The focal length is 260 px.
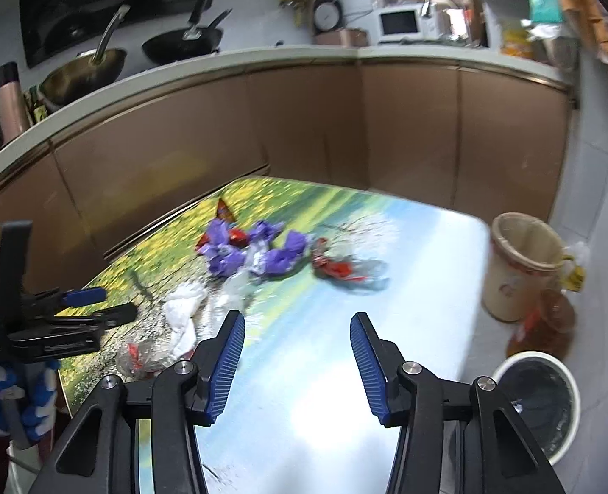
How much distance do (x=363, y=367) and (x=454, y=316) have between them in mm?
205

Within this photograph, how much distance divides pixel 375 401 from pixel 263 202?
0.479m

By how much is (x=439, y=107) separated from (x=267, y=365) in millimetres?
1054

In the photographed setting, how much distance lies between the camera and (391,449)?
0.496 feet

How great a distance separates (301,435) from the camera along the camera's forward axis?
175 mm

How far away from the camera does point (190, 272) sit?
373 millimetres

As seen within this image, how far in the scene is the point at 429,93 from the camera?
0.816 m

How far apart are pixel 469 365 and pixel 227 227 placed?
2.375 ft

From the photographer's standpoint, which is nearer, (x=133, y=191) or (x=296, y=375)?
(x=296, y=375)

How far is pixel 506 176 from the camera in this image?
0.764m

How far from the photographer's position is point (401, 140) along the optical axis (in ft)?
3.382

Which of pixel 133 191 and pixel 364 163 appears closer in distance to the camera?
pixel 133 191

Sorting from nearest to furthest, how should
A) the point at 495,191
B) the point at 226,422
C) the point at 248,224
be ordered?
the point at 226,422, the point at 248,224, the point at 495,191

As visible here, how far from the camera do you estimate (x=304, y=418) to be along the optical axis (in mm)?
187

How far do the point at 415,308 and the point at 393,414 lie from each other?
0.739ft

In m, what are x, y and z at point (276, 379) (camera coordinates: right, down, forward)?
(-0.025, 0.124, 0.222)

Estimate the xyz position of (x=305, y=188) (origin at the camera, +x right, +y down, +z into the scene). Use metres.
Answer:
(0.004, -0.123, 0.541)

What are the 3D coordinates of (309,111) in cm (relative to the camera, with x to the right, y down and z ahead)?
(2.3, -48.7, 85.6)

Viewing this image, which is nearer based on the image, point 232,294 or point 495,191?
point 232,294

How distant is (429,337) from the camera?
23.0 cm

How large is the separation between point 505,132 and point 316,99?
724 millimetres

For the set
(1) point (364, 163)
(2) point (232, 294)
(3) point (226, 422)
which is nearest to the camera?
(3) point (226, 422)

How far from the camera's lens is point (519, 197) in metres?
0.757
